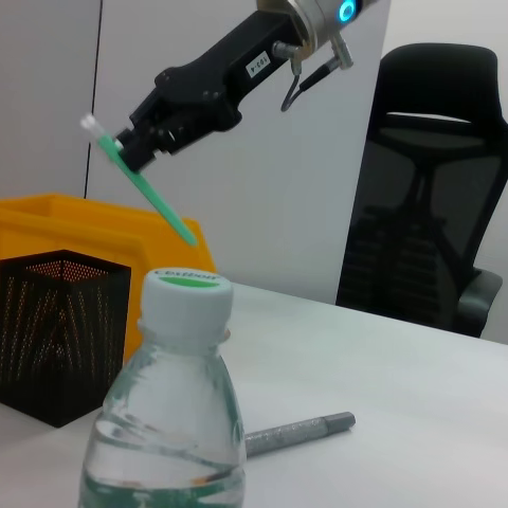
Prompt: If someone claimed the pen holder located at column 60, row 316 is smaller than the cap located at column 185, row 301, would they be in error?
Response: Yes

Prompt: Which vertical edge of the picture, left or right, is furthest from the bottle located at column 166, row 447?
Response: Right

